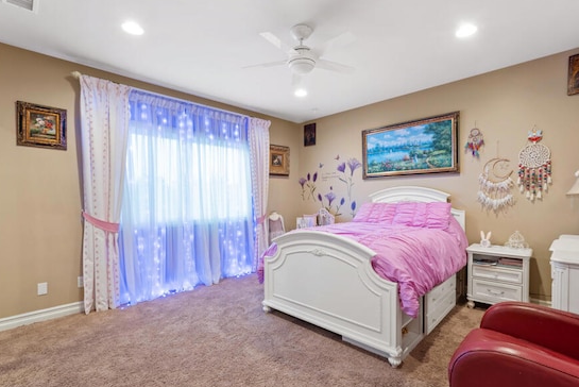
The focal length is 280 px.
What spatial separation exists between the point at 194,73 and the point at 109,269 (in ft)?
7.58

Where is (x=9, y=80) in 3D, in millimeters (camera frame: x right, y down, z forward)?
(-2534, -1019, 2627)

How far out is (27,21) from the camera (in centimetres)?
229

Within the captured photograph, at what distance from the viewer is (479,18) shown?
7.06ft

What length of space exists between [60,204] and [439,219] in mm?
3980

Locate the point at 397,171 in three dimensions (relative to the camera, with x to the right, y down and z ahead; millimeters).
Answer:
(1533, -302, 3855)

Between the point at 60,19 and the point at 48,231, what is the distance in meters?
1.88

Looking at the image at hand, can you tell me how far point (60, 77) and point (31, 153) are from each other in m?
0.81

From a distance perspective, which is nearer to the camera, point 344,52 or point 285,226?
point 344,52

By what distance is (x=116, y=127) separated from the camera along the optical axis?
305cm

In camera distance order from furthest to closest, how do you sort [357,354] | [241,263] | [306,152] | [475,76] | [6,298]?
[306,152]
[241,263]
[475,76]
[6,298]
[357,354]

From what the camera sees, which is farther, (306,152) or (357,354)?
(306,152)

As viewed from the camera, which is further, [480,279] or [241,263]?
[241,263]

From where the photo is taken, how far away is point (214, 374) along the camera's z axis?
5.99ft

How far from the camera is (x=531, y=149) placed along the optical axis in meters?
2.81

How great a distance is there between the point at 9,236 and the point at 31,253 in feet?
0.74

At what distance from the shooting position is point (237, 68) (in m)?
3.05

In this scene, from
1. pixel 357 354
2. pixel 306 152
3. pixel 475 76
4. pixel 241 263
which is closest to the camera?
pixel 357 354

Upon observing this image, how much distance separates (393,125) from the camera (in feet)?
12.7

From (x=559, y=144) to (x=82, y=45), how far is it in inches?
182

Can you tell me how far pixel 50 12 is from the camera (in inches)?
85.3

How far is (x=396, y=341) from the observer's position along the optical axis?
6.06 ft

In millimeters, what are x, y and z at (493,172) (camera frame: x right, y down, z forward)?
(2313, -231, 3059)
